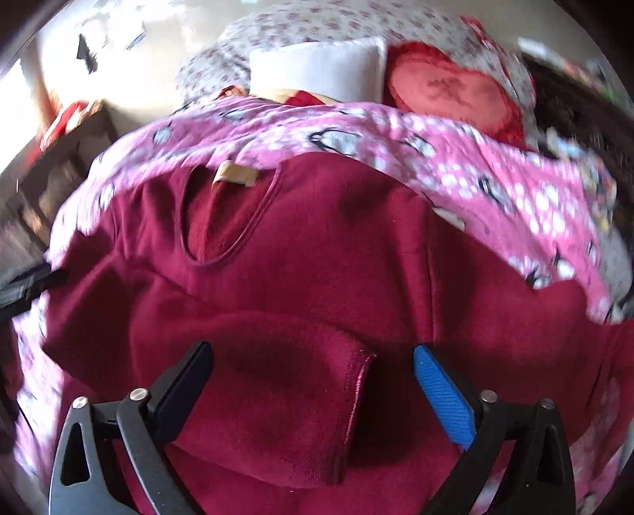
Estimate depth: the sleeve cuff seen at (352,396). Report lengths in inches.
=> ~3.7 inches
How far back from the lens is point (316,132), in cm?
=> ~21.9 centimetres
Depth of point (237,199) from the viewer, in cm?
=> ~16.9 centimetres
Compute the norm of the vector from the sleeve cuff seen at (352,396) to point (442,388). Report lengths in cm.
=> ~3.8 centimetres
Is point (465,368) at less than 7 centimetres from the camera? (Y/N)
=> N
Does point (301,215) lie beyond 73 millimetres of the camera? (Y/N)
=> Y
